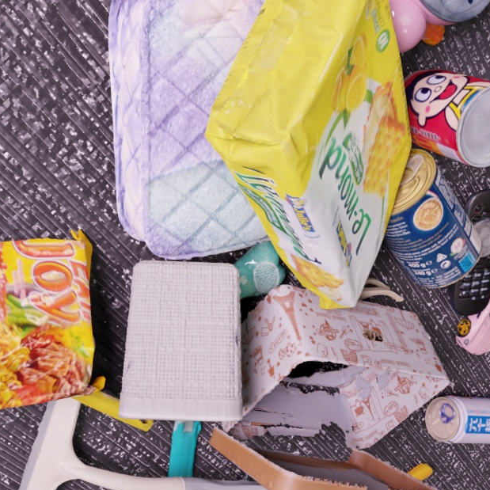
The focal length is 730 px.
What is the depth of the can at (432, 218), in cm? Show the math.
Endpoints: (410, 151), (477, 261)
Physical span ≈ 11.6 cm
Span in pixels = √((477 − 410)² + (261 − 151)²) = 129 px
Depth = focal length × physical span / span in pixels = 730 × 11.6 / 129 = 65.6 cm
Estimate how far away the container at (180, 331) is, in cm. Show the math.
Endpoints: (180, 261), (180, 420)
Physical span ≈ 12.2 cm
Span in pixels = 420 − 261 = 159 px
Depth = focal length × physical span / span in pixels = 730 × 12.2 / 159 = 56.0 cm
